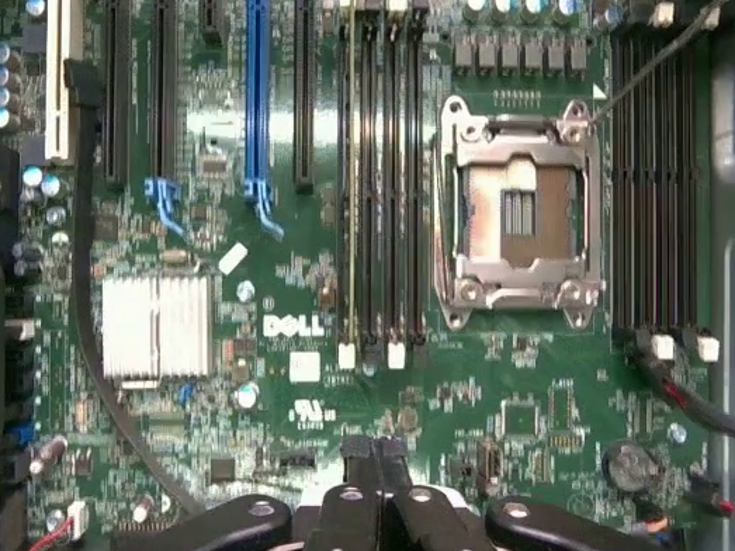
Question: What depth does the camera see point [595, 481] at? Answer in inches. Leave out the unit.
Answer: 10.0

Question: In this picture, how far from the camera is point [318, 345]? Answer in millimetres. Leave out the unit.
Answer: 244

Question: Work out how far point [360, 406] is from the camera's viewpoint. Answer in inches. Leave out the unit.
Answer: 9.6

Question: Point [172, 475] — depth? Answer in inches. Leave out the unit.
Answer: 9.2

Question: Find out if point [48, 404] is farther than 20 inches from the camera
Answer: No

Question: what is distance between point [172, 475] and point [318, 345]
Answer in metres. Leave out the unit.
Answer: 0.085

